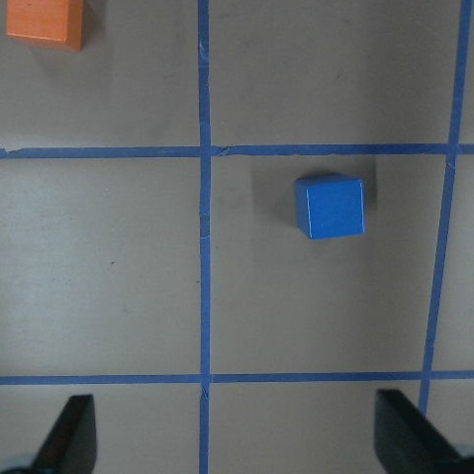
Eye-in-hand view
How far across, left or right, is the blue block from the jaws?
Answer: 10.0 cm to the right.
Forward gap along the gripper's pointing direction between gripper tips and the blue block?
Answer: About 24.8 cm.
